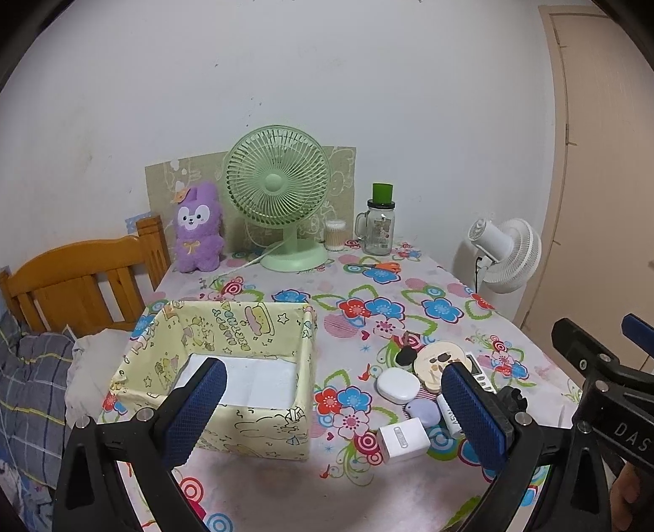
(1) What's the depth to the spot at pixel (248, 435), in metres?
Solution: 0.17
(2) Which is farther from the spot the photo was taken from, the spot at pixel (254, 263) or the spot at pixel (283, 480)?
Solution: spot at pixel (254, 263)
(3) Say how far the spot at pixel (431, 141) is from the spot at pixel (313, 435). [metres]
Solution: 0.84
(4) From the camera, how far is the spot at pixel (226, 422), in metres?
Solution: 0.16
(5) Is the separation between the spot at pixel (431, 141) and the camera under 0.38 meters? Reply YES or NO.
Solution: NO
(6) closer to camera: the spot at pixel (313, 435) or the spot at pixel (544, 323)?
Solution: spot at pixel (313, 435)
